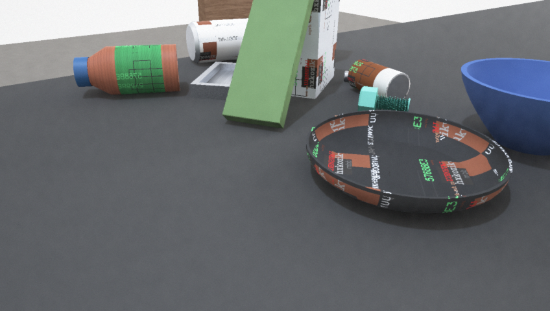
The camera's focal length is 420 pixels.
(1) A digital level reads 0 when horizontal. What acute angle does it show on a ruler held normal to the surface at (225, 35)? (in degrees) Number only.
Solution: 25
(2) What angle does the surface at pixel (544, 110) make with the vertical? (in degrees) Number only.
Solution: 22
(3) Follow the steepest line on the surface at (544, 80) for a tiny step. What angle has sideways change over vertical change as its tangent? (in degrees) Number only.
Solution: 29
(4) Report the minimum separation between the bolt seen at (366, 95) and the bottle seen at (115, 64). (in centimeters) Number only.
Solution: 18.5
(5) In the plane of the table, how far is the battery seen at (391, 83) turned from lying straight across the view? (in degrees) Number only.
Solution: 60
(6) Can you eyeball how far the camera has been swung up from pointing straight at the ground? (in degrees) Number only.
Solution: 63
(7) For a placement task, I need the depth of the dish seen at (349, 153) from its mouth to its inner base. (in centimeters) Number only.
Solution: 2.0
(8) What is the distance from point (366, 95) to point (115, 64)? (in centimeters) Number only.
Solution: 24.8
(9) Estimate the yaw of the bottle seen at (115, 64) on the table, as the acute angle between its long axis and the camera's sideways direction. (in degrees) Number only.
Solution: 12
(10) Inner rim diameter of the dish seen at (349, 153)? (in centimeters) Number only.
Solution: 13.3
